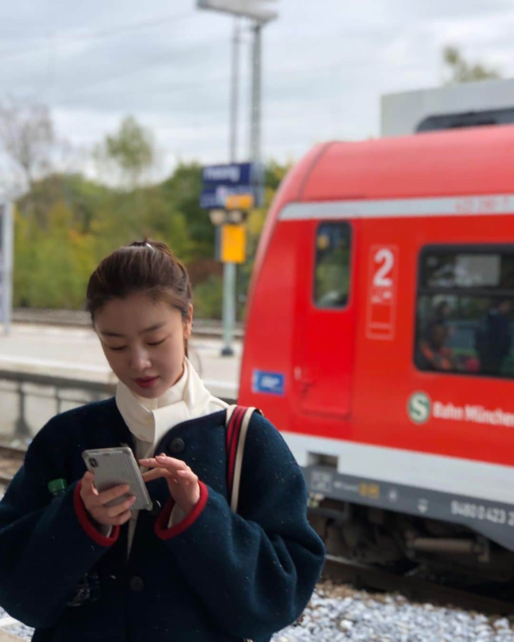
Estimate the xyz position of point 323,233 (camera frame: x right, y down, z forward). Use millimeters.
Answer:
(456, -597, 6535)

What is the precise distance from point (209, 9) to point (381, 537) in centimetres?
2136

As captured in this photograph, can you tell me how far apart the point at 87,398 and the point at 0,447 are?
1069 millimetres

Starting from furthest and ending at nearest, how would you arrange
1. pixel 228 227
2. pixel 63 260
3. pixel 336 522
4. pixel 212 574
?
pixel 63 260 → pixel 228 227 → pixel 336 522 → pixel 212 574

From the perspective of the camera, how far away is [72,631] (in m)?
1.71

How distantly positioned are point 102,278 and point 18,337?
2346cm

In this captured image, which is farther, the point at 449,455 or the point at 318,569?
the point at 449,455

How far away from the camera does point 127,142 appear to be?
5131cm

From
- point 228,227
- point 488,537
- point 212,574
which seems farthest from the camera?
point 228,227

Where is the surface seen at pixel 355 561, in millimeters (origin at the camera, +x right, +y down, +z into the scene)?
(723, 1771, 7051)

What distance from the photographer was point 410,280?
6.09m

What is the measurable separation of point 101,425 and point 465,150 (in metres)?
4.72

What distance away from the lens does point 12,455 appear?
31.6 ft

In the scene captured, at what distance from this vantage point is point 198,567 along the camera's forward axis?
161cm

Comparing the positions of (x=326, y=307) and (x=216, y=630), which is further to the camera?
(x=326, y=307)

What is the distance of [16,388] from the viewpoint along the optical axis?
1095 cm

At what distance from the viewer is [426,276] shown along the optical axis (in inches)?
238

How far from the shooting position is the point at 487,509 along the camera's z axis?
5688 millimetres

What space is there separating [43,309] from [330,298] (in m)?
34.7

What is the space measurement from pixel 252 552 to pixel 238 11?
2570cm

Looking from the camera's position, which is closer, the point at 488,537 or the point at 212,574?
the point at 212,574

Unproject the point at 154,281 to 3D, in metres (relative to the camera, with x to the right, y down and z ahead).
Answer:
(-0.18, -0.07, 1.70)

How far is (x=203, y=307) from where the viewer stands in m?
38.8
